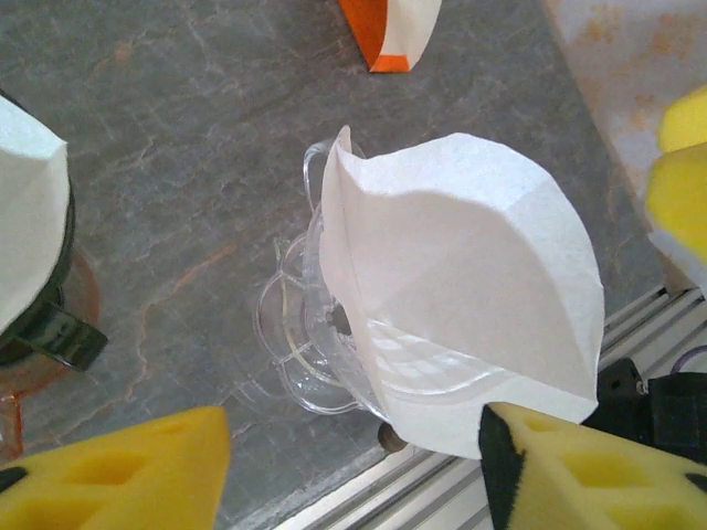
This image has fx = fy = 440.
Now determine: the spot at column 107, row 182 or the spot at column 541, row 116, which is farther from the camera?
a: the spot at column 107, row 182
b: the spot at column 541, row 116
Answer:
b
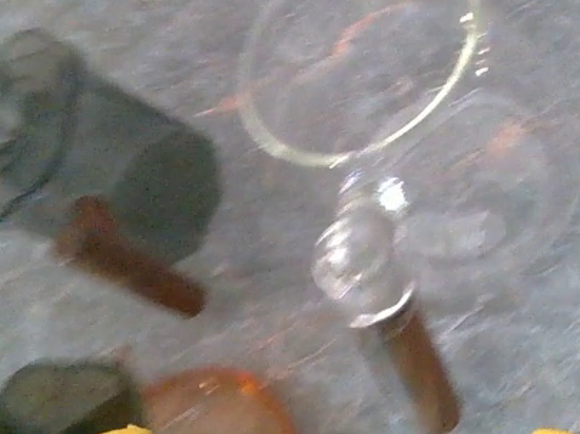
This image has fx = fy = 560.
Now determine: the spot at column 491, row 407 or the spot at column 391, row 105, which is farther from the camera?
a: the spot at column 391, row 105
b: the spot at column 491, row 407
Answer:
a
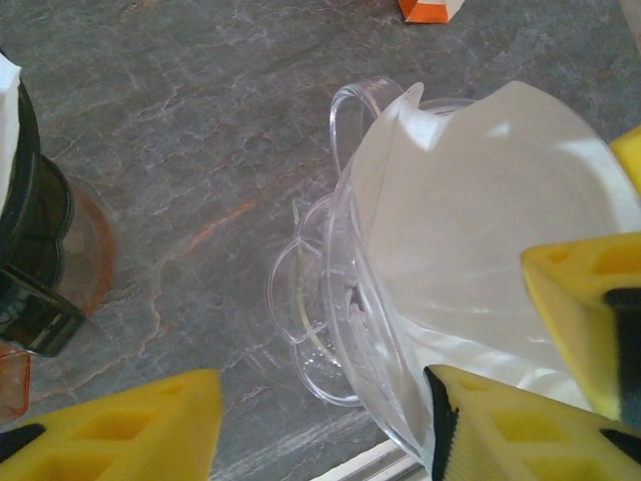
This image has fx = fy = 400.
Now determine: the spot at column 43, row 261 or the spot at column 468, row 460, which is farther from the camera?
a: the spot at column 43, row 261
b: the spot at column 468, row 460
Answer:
a
